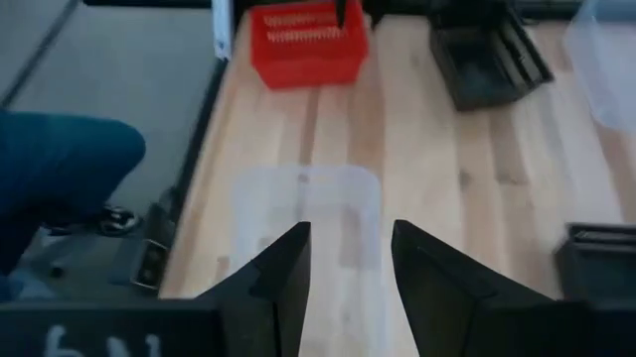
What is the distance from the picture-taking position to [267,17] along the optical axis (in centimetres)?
49.1

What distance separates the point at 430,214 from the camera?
37.1 centimetres

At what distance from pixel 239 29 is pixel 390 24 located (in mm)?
247

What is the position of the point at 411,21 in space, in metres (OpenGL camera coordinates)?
(0.149, 0.257, -0.519)

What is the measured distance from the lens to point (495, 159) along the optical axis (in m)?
0.398

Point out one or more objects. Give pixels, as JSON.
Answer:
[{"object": "clear basket", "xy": [308, 208]}]

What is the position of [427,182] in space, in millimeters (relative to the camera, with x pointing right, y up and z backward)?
(130, -3, -389)

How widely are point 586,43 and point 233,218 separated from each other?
1.850 ft

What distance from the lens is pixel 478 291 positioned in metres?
0.061

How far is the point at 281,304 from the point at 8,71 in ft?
5.661

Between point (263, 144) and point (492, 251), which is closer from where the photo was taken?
point (492, 251)

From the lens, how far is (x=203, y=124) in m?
0.453

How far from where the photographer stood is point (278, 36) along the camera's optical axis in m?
0.491

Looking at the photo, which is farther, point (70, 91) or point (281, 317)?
point (70, 91)

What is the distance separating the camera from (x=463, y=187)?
0.383 metres

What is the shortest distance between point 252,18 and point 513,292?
510mm

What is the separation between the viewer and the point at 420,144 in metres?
0.414

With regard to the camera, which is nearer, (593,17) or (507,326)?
(507,326)
